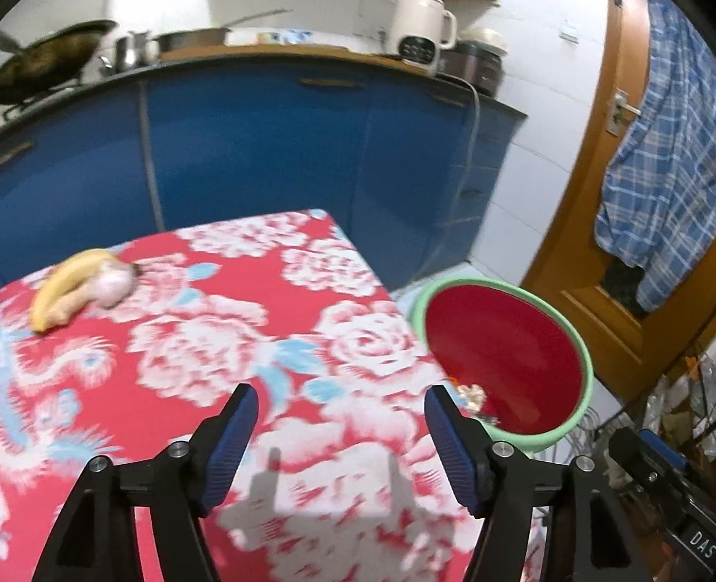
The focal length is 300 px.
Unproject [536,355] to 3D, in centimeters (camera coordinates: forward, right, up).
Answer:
(39.0, 27.1, -9.3)

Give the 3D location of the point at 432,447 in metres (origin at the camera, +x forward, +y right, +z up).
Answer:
(0.193, 0.056, -0.113)

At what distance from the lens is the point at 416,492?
166 millimetres

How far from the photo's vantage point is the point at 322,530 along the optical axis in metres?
0.139

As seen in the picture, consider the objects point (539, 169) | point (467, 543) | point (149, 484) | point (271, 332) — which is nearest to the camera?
point (149, 484)

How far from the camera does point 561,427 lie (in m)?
0.230

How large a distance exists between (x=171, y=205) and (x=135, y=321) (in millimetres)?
332

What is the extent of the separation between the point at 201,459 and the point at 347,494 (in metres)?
0.132

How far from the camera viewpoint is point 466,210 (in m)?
1.134

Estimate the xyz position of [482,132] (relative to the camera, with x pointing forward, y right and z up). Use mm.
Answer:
(887, 441, 563)

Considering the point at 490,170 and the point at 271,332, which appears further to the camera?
the point at 490,170

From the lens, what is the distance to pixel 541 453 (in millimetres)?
705

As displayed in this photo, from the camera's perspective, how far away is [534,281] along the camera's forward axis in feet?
3.622

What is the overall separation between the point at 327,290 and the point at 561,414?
0.325 m

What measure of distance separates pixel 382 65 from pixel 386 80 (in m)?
0.052

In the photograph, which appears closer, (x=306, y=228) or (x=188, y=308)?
(x=188, y=308)

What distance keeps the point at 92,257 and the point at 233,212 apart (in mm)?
341

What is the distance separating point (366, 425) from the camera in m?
0.202

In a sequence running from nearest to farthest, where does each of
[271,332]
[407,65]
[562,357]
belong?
[271,332]
[562,357]
[407,65]

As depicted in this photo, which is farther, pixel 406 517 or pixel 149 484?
pixel 406 517

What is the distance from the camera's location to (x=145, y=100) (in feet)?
1.058

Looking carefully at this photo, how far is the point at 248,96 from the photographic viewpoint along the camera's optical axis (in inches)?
17.13

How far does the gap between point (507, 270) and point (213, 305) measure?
1315 mm
